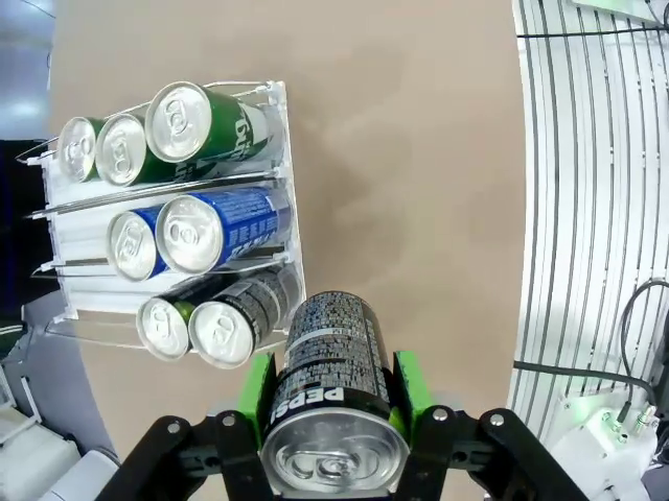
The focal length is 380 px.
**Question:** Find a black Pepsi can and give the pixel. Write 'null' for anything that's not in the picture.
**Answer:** (x=327, y=412)

